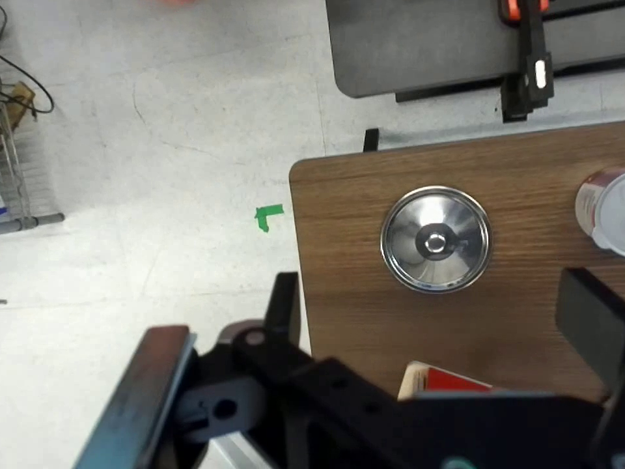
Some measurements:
| 3D distance between the spot at pixel (419,49) and the spot at pixel (264,54) | 3.0 ft |
| range to the spot at pixel (419,49) | 1.4 ft |
| the spot at pixel (206,219) z-depth | 4.5 ft |
| spatial distance the spot at pixel (58,125) to the spot at pixel (213,318) | 2.4 ft |
